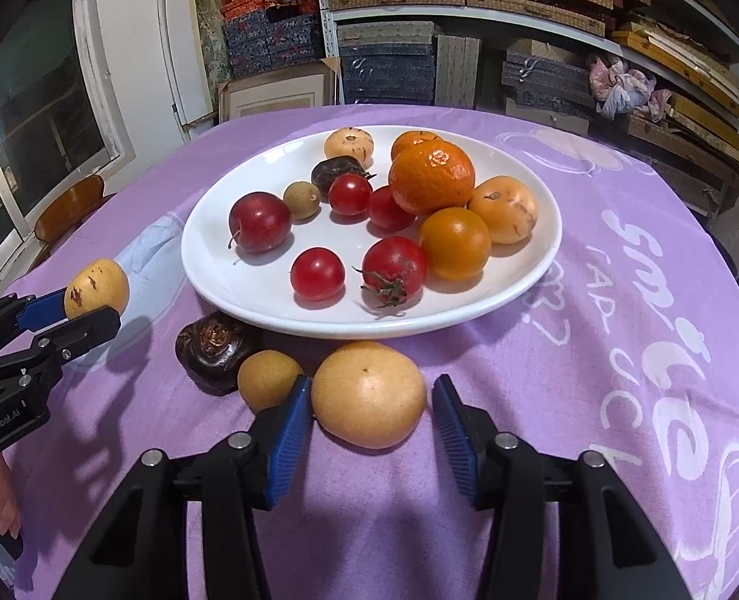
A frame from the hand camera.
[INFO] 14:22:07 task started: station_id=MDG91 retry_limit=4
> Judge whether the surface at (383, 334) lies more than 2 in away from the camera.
yes
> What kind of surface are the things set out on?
They are on a table covered with a purple cloth that has pale printed lettering and designs.
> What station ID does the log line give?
The station ID is MDG91.
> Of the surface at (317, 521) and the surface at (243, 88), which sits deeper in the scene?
surface at (243, 88)
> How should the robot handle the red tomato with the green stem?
Grip it gently around its sides with light, even pressure so the skin doesn't split.
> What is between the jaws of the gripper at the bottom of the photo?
A round, tan, potato-like object is between its jaws.
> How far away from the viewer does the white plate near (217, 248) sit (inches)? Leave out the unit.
7.4
